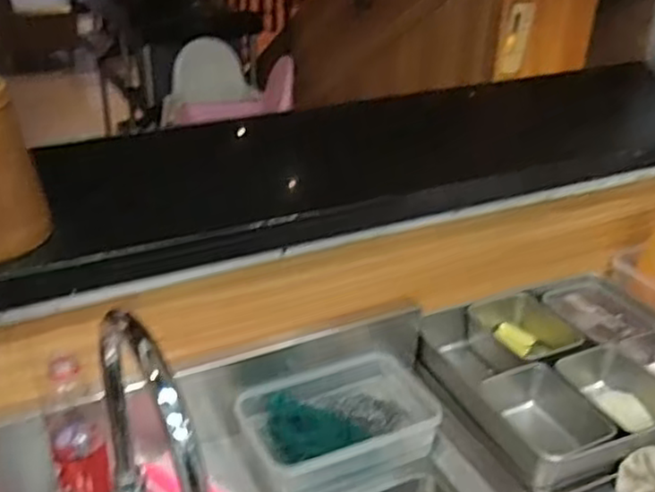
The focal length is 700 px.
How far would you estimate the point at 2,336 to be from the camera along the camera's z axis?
2.183 ft

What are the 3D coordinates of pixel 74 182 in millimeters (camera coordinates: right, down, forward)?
(-422, -105, 1162)

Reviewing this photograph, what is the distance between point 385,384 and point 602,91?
0.890m

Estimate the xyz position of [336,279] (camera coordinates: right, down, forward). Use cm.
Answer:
(1.0, 4.3, 89.4)

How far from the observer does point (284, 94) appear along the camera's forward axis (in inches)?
81.81

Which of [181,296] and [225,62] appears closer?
[181,296]

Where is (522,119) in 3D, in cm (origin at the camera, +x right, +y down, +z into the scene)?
(44.7, -29.0, 164.7)

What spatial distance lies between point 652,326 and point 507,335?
0.193 m

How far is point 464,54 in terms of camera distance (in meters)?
1.779

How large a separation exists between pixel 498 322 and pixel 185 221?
76.9 centimetres

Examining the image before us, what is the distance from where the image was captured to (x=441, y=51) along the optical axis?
186.3 centimetres

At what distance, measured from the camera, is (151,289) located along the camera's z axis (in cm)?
73.8

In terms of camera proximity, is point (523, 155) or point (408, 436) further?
point (523, 155)

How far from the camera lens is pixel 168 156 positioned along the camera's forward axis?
152.3 cm

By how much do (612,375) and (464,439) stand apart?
23.8 cm

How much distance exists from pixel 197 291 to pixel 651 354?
0.638m

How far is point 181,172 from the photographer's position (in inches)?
60.93

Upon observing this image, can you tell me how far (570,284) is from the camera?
1086 millimetres

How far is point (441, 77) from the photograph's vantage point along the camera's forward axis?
1.905 m

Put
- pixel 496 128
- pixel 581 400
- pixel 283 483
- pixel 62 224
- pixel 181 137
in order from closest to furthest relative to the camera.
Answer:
1. pixel 283 483
2. pixel 581 400
3. pixel 62 224
4. pixel 181 137
5. pixel 496 128

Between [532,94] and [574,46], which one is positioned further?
[574,46]

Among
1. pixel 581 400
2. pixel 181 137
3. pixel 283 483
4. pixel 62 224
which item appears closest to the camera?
pixel 283 483

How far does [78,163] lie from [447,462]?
2.495 feet
